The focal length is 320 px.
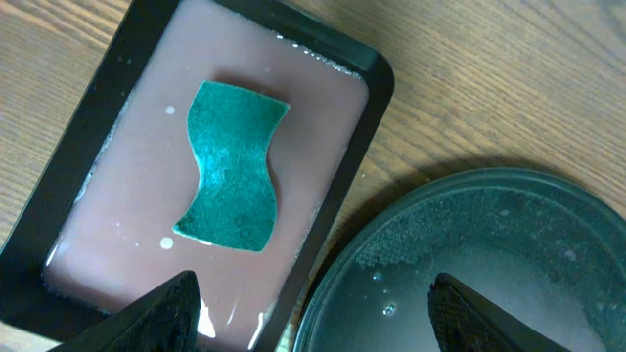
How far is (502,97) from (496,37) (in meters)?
0.055

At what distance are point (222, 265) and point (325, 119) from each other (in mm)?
144

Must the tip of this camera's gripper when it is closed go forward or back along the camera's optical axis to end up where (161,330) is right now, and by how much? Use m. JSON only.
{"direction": "back", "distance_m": 0.020}

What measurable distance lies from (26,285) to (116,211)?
0.073 m

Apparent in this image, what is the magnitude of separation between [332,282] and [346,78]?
0.169 meters

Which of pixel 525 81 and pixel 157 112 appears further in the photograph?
pixel 525 81

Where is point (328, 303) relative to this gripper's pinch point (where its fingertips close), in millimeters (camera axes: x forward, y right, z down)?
(167, 11, 71)

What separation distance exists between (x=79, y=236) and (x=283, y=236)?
153 mm

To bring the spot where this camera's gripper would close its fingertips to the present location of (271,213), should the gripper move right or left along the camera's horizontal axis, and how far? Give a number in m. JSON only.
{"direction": "left", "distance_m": 0.032}

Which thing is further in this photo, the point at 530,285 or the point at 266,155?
the point at 530,285

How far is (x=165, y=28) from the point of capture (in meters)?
0.246

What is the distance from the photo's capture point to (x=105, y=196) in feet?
0.786

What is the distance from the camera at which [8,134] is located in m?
0.234

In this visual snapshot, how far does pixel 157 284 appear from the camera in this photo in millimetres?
245

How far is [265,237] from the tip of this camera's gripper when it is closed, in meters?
0.140

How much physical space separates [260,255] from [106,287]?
0.389ft

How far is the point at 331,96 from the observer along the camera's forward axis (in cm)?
26.3

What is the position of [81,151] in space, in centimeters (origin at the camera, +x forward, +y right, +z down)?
(22.1, -16.5, -1.8)

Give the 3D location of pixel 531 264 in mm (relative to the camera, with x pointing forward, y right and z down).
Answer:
(289, 198, 81)

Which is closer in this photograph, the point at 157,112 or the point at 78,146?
the point at 78,146

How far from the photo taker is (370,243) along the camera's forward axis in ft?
0.881

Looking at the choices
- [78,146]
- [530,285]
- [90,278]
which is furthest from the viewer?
[530,285]

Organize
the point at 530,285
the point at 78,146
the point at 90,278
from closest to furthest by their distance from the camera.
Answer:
the point at 78,146 → the point at 90,278 → the point at 530,285

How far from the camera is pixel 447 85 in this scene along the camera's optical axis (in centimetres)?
28.1

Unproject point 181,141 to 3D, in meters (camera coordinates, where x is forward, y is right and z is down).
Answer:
(0.248, -0.105, -0.028)

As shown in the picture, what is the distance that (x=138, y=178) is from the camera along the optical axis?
0.799 ft

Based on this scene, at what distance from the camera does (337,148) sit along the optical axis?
10.42 inches
